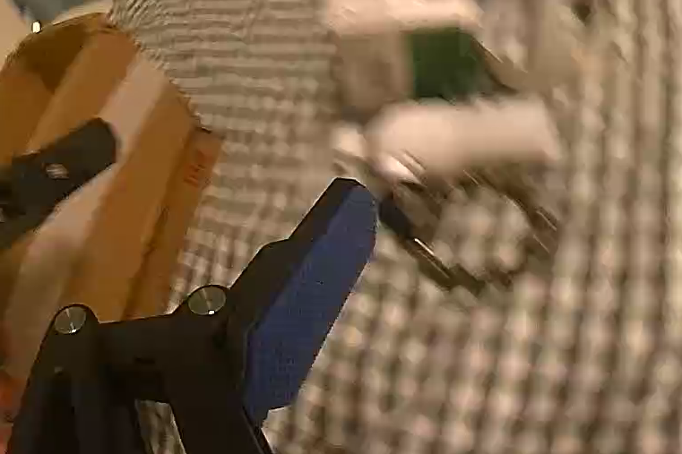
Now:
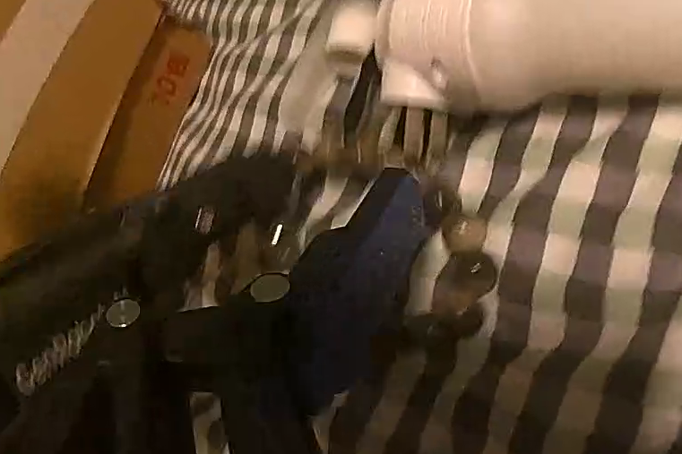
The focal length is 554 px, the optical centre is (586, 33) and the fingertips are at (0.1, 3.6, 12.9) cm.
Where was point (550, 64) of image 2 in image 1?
[465, 156]
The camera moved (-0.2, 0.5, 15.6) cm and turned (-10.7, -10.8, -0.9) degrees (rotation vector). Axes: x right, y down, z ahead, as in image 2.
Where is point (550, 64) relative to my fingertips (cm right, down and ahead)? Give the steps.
Match in image 1: (465, 156)
Lens distortion: too large to triangulate
Estimated depth: about 14.2 cm
Right of the camera = (x - centre x) * depth / focal length = (550 - 586) * 14.2 / 554 = -0.9 cm
Down from the camera = (y - centre y) * depth / focal length = (64 - 33) * 14.2 / 554 = 0.8 cm
From the fingertips = (right, down, depth) - fingertips = (-0.9, 0.8, 14.2) - (0.1, 3.6, 12.9) = (-1.0, -2.8, 1.3) cm
Is that point where the fingertips would close? no
